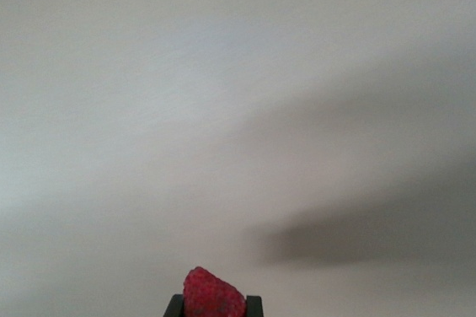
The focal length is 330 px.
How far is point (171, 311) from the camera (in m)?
0.140
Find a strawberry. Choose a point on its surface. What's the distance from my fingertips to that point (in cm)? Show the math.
Where the fingertips would meet: at (218, 314), depth ≈ 16.4 cm
Strawberry: at (214, 304), depth ≈ 13.3 cm
Ahead = object depth - fingertip depth = 13.3 - 16.4 = -3.1 cm
Right of the fingertips ≈ 0.0 cm
Down from the fingertips ≈ -1.5 cm
Straight-line distance = sqrt(ahead^2 + right^2 + down^2) = sqrt((-3.1)^2 + 0.0^2 + (-1.5)^2) = 3.4 cm
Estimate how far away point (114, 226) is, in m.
0.247
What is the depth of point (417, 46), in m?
0.174
